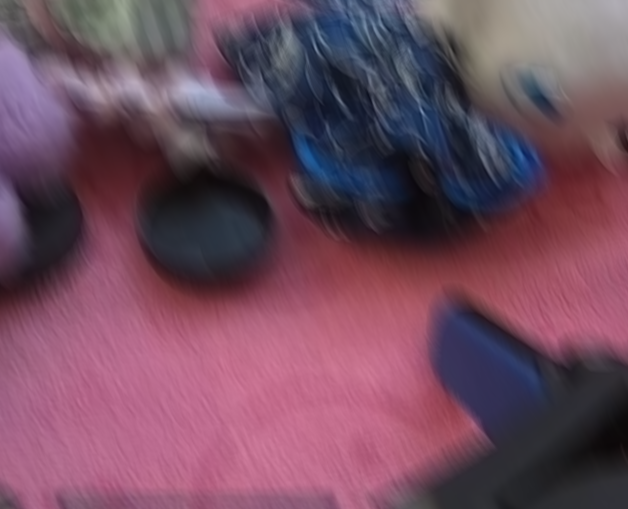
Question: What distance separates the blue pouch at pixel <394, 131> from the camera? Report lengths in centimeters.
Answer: 16.2 cm

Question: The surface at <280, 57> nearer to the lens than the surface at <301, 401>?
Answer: No

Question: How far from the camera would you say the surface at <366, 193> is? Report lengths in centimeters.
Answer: 16.4 cm

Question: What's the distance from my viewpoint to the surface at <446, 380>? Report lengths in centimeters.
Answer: 14.7 cm

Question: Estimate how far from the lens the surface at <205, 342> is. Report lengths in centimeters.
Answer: 15.7 cm

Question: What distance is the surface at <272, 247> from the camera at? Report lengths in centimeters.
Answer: 16.8 cm

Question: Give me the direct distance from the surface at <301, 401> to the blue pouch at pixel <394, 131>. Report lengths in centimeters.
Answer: 6.4 cm

